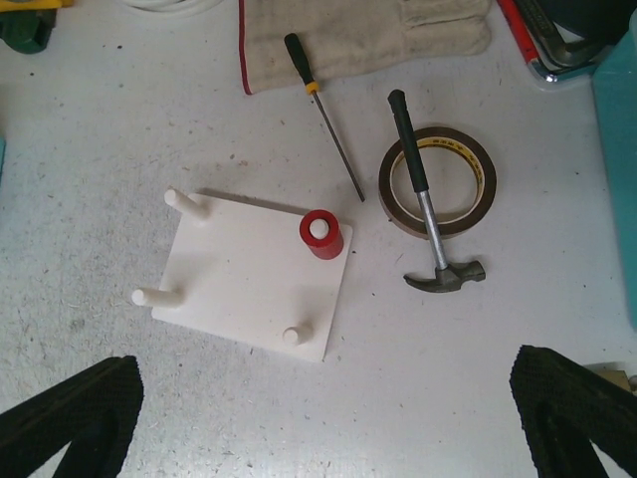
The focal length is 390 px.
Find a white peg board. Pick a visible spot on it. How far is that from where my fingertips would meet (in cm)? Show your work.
Where the fingertips would meet: pixel (319, 370), depth ≈ 9.6 cm
White peg board: pixel (251, 281), depth ≈ 34.3 cm
Ahead = object depth - fingertip depth = 34.3 - 9.6 = 24.7 cm
Right of the fingertips ≈ -5.8 cm
Down from the fingertips ≈ 0.6 cm
Total distance = sqrt(ahead^2 + right^2 + down^2) = sqrt(24.7^2 + (-5.8)^2 + 0.6^2) = 25.4 cm
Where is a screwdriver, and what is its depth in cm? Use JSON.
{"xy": [295, 49], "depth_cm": 36.5}
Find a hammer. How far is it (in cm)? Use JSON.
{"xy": [452, 276], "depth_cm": 32.0}
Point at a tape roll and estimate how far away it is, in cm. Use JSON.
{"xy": [436, 136], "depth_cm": 34.5}
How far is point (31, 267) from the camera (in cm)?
38.4
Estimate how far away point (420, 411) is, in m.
0.315
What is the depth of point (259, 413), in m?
0.329
